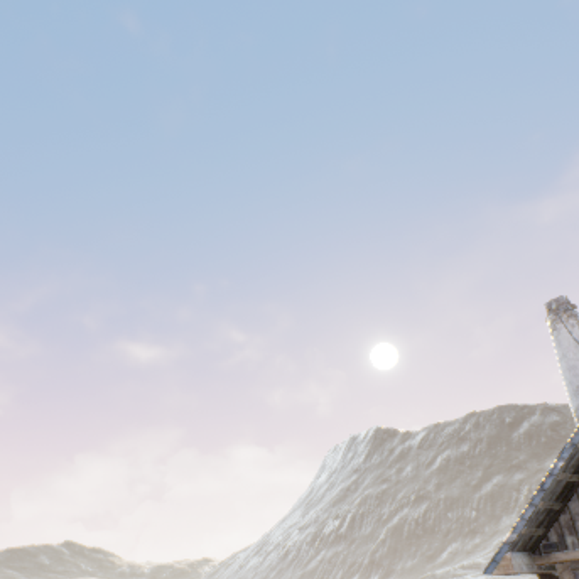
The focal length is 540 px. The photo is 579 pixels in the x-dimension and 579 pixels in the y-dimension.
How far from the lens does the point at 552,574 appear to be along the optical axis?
766 cm

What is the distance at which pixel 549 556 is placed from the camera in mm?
7148

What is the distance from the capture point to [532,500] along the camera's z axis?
6997mm

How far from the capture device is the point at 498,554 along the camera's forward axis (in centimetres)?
707

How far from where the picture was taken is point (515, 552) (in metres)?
7.09
